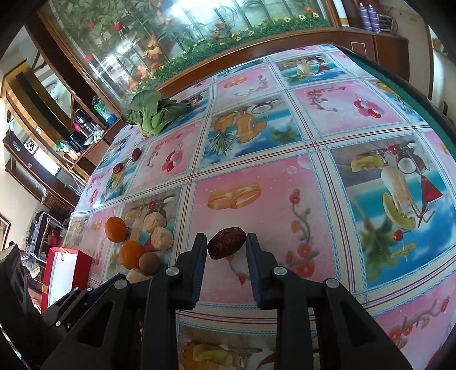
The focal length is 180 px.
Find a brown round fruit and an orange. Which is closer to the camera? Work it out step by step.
Brown round fruit: at (228, 240), depth ≈ 11.9 cm
Orange: at (130, 252), depth ≈ 15.4 cm
Compare the depths: 11.9 < 15.4
Closer: brown round fruit
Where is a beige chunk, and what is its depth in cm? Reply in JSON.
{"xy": [162, 238], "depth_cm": 16.0}
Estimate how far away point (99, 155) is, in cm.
132.5
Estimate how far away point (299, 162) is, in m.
0.156
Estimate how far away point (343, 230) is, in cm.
10.5
